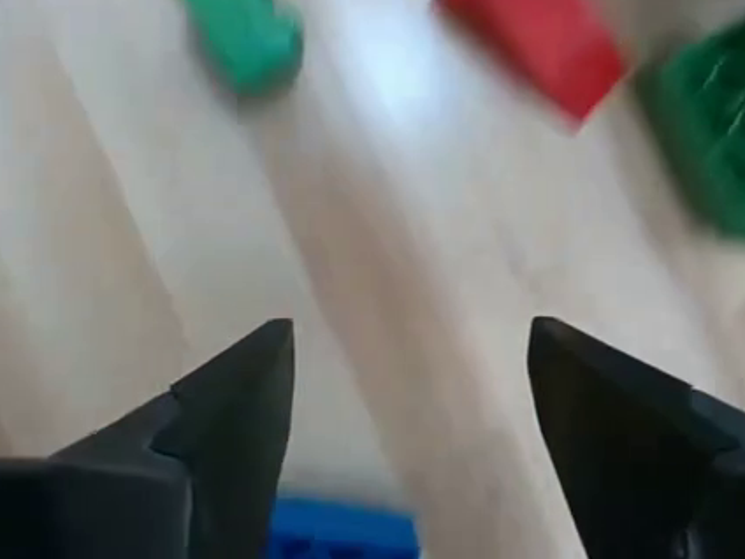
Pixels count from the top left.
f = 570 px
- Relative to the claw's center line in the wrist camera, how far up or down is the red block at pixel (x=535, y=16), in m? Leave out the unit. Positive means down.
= -0.061
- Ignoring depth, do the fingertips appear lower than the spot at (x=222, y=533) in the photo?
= no
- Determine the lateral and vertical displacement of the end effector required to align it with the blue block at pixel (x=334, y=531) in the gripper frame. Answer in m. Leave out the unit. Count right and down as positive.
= (-0.017, 0.079)
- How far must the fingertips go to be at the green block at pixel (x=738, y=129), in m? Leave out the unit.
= 0.135
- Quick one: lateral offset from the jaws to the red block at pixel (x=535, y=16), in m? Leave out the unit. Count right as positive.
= 0.041
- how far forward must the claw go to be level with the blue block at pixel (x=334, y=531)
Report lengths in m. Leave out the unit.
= 0.028
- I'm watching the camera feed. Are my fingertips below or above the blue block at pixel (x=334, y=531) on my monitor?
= above
